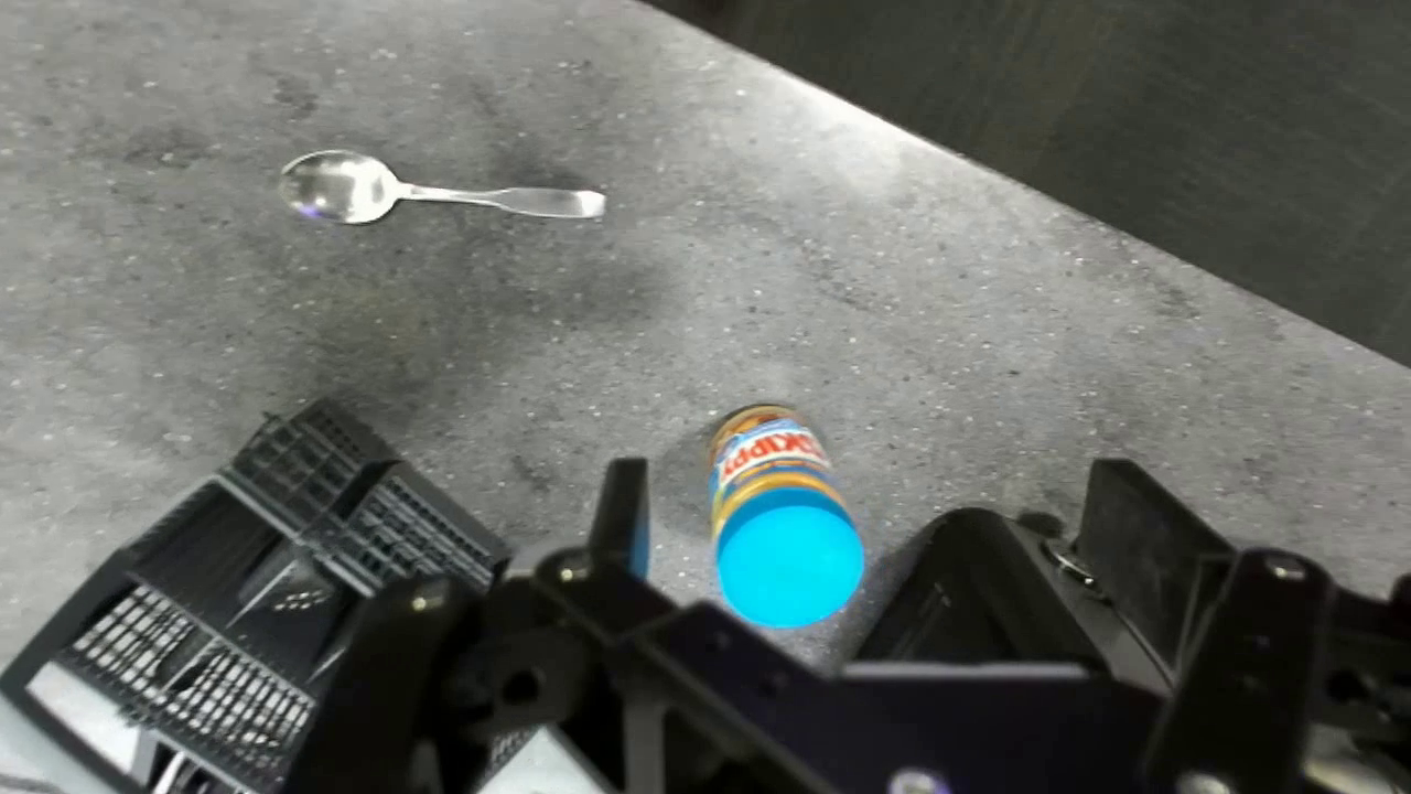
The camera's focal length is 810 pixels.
[request] Teleop here, how wide is the blue-lidded jar so I can set the jaws?
[A] 0.8 cm
[B] 6.7 cm
[C] 3.2 cm
[D] 1.6 cm
[reply] B
[request] how far away is the blue-lidded jar from the camera in this shot
[A] 61.0 cm
[B] 38.9 cm
[reply] B
[request] How far does the spoon lie from the point of view of this shot?
[A] 45.4 cm
[B] 87.5 cm
[reply] A
